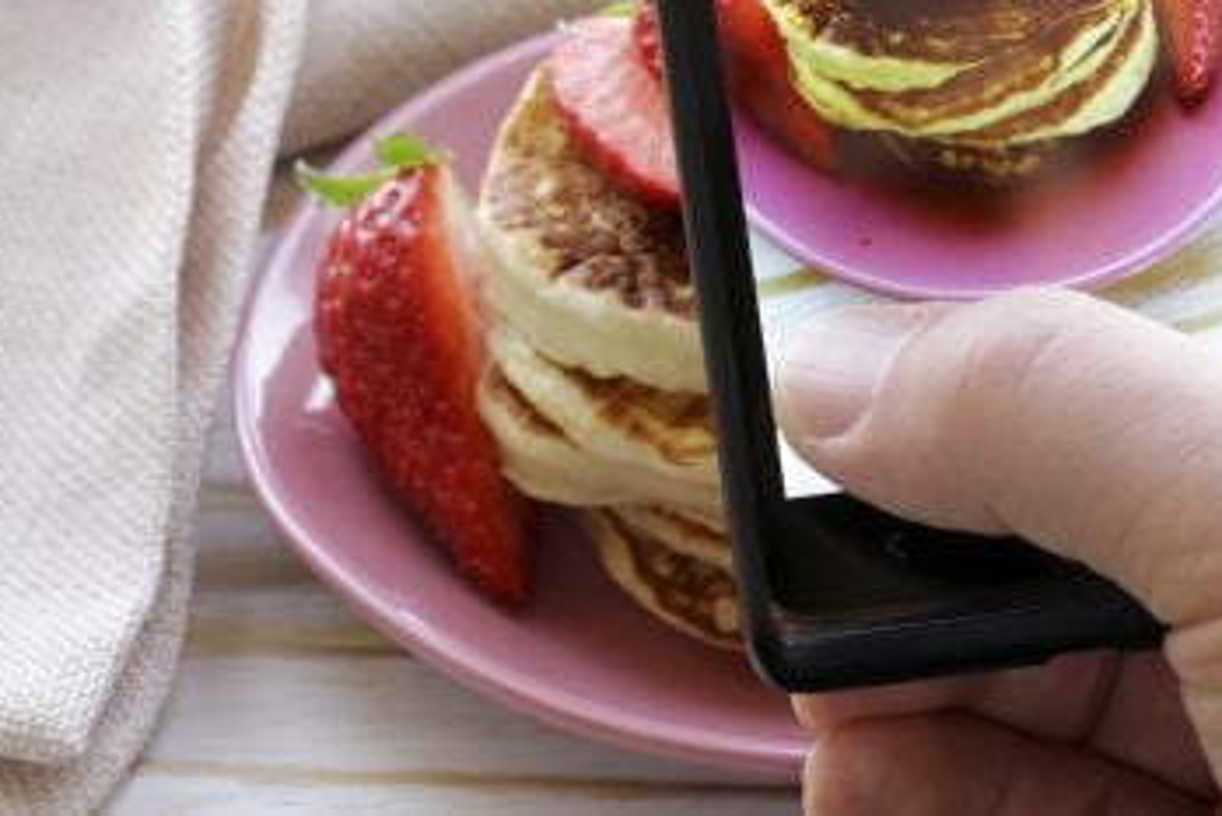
[request] Please report the distance between the lens and the sliced strawberry at x=421, y=362.
(1) 33.9 cm
(2) 59.8 cm
[reply] 2
[request] Could you tell me how long the sliced strawberry at x=421, y=362 is in the real world?
(1) 3.5 cm
(2) 5.6 cm
[reply] 2
